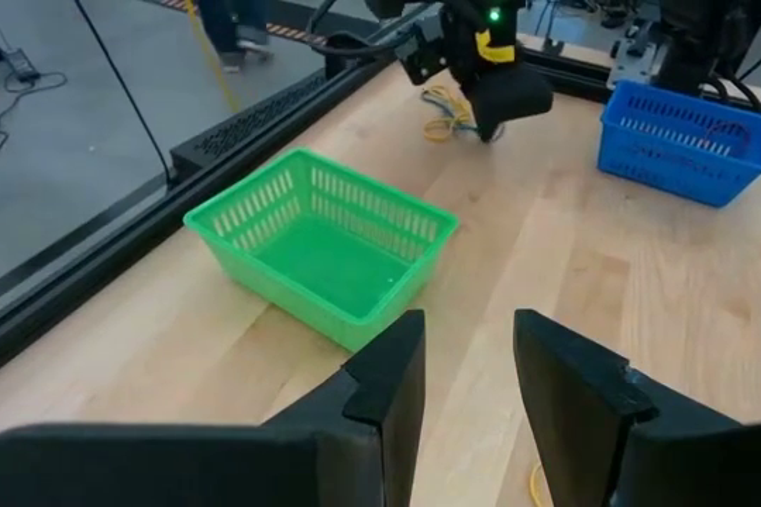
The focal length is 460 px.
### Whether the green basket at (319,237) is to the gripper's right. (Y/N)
N

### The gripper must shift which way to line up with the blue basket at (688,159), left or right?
right

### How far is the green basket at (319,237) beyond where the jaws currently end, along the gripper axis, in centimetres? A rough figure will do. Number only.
26

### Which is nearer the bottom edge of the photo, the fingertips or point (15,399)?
point (15,399)

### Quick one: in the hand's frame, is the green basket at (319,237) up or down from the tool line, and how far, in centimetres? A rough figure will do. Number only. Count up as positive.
-6

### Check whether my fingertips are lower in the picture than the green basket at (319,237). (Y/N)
Y

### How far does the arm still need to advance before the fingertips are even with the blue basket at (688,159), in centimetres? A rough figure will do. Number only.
33

